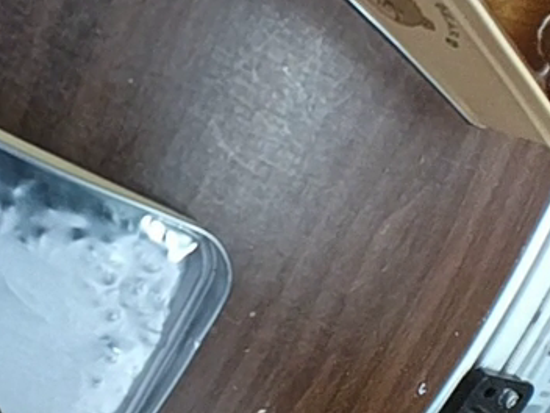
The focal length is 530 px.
Question: Can you tell me which is farther away, the surface at (228, 357) or the surface at (99, 75)? Answer in a sentence.
Answer: Of the pair the surface at (228, 357) and the surface at (99, 75), the one farther out is the surface at (228, 357).

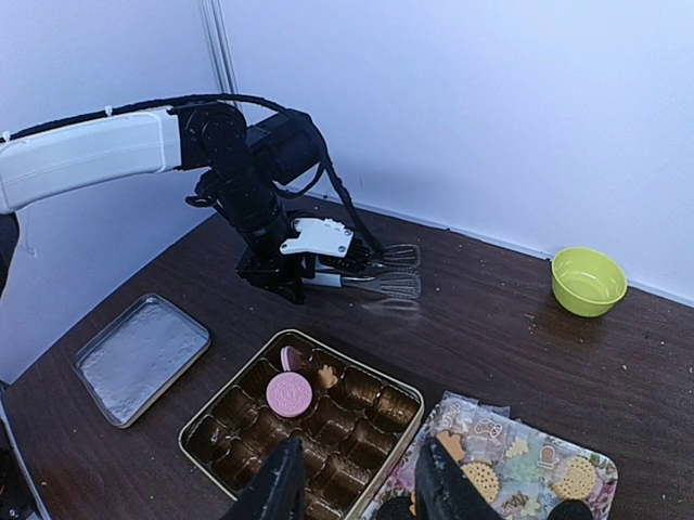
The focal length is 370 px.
Question: Can you tell me which is farther away, the surface at (329, 183) or the surface at (136, 25)? Answer in a sentence.
Answer: Of the pair the surface at (329, 183) and the surface at (136, 25), the one farther out is the surface at (329, 183).

